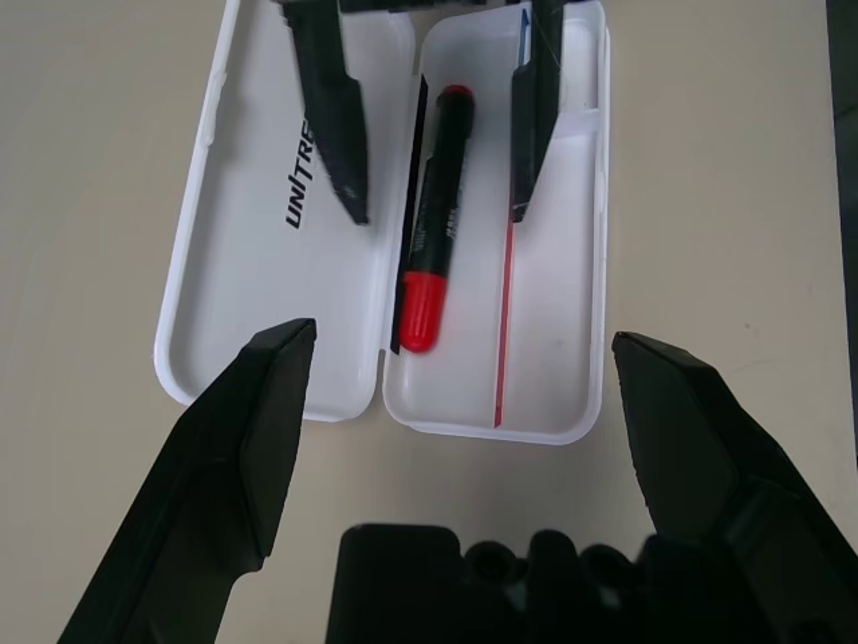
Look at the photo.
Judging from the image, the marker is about 124 millimetres long.
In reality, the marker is 18 millimetres wide.
